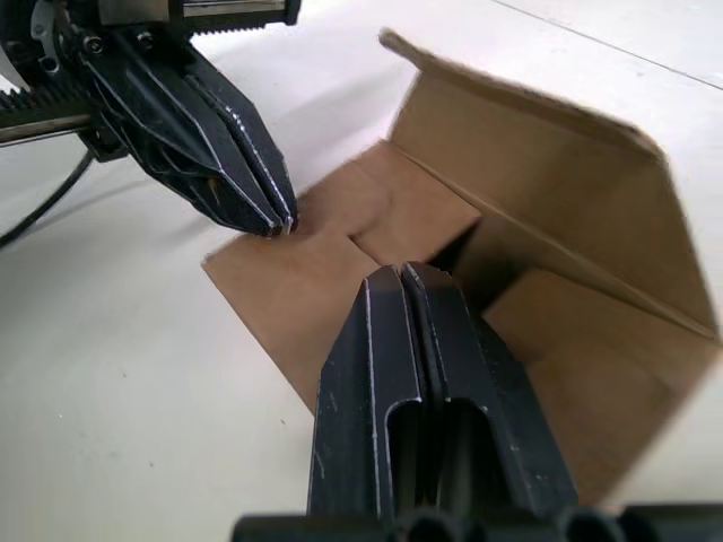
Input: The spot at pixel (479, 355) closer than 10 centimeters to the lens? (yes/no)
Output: Yes
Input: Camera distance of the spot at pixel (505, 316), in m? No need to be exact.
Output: 0.10 meters
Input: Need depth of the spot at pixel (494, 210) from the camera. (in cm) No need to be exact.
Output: 12 centimeters
